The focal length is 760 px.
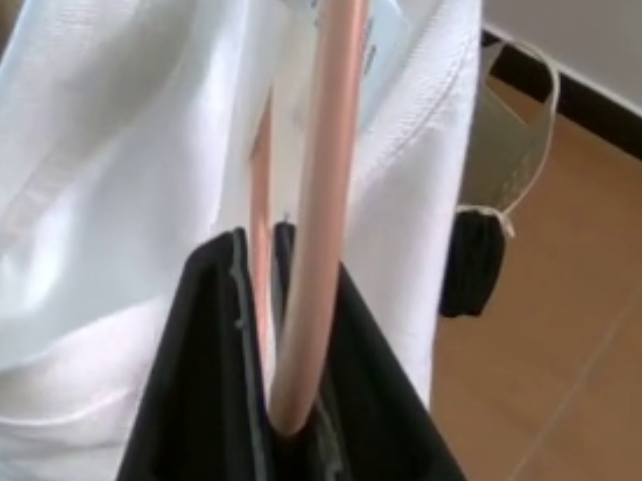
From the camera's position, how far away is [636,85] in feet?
5.402

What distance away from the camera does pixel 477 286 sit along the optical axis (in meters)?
1.100

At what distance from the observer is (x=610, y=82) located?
5.489 ft

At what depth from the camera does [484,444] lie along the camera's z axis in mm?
1329

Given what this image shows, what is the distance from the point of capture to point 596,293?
1.546 metres

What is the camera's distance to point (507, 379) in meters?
1.409

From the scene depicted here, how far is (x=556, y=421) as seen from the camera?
4.500 ft
